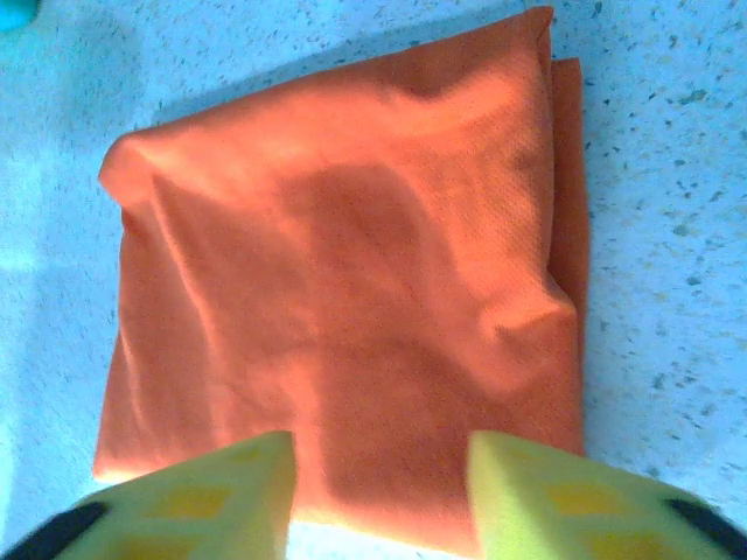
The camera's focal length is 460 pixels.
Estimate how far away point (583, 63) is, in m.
0.17
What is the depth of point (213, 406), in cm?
19.7
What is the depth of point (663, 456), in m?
0.16
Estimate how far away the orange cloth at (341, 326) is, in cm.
17.0
